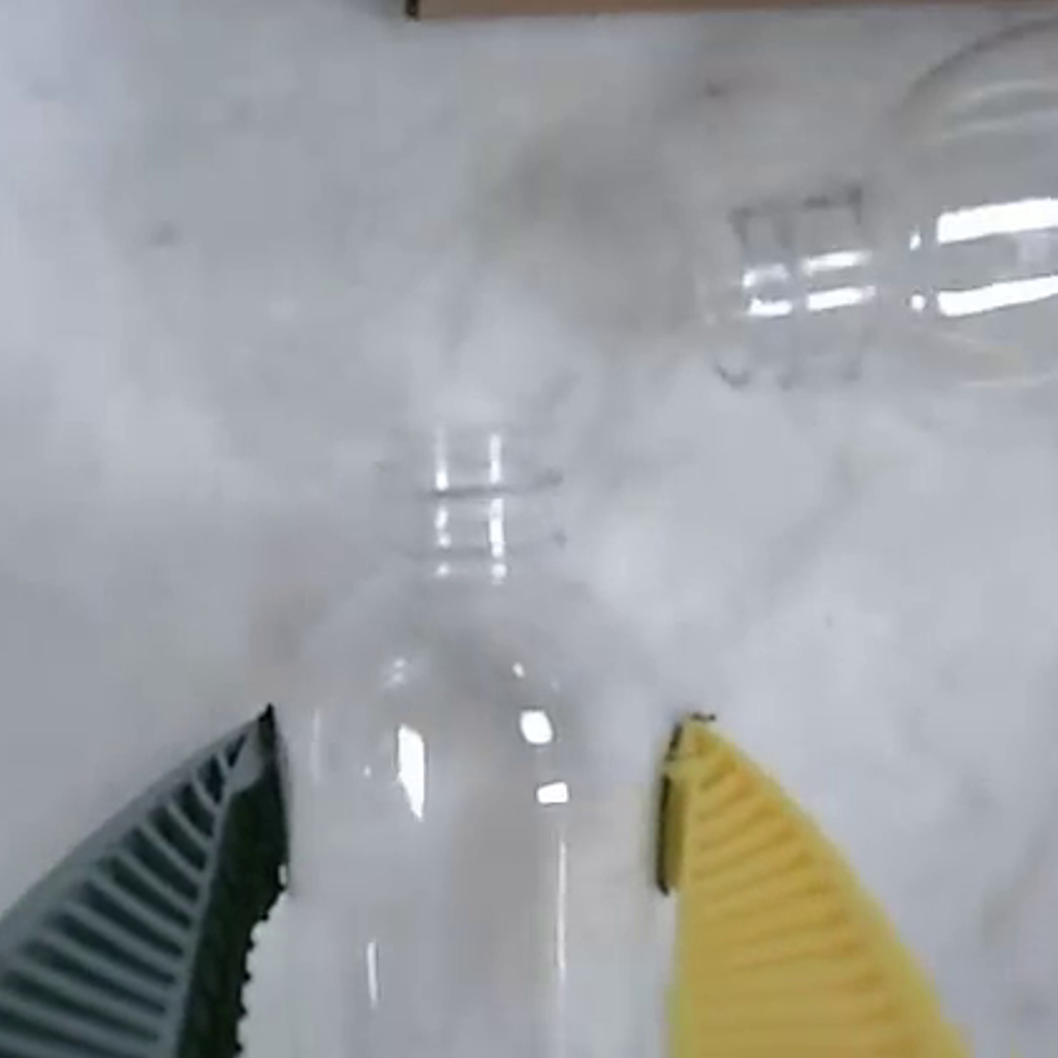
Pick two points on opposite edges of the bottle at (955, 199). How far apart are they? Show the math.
Physical span ≈ 3.7 cm
Endpoints: (953, 59), (958, 380)
Span in pixels = √((958 - 953)² + (380 - 59)²) = 321 px
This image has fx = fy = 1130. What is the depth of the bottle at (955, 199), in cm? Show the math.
Depth = focal length × physical span / span in pixels = 1130 × 3.7 / 321 = 13.0 cm
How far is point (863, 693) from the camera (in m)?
0.142
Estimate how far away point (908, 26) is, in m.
0.132
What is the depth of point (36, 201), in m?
0.131
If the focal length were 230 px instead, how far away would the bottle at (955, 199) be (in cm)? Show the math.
Depth = focal length × physical span / span in pixels = 230 × 3.7 / 321 = 2.7 cm
